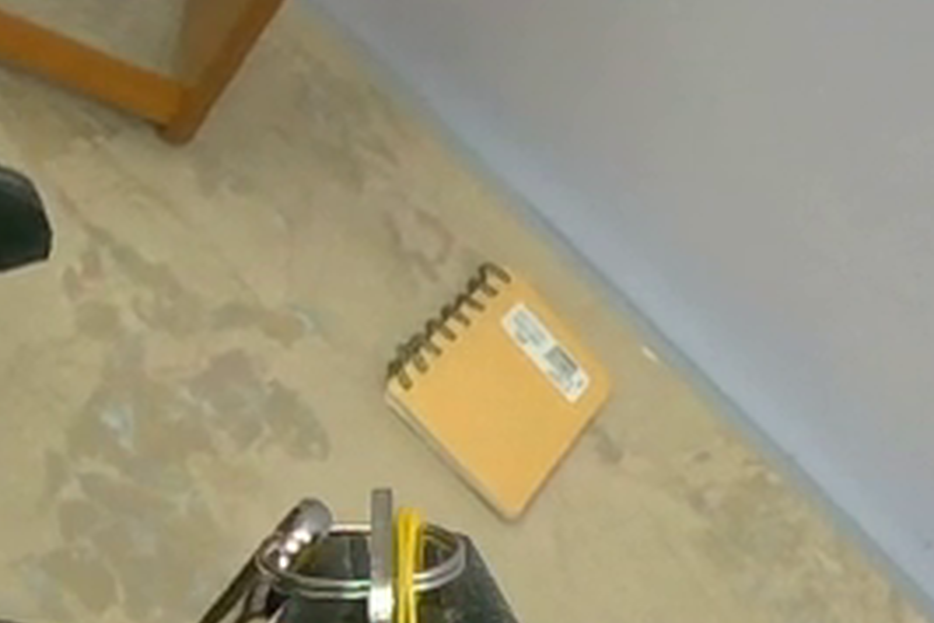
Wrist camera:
Give your best guess for how wide the notebook is.
a: 2 inches b: 3 inches
-> b
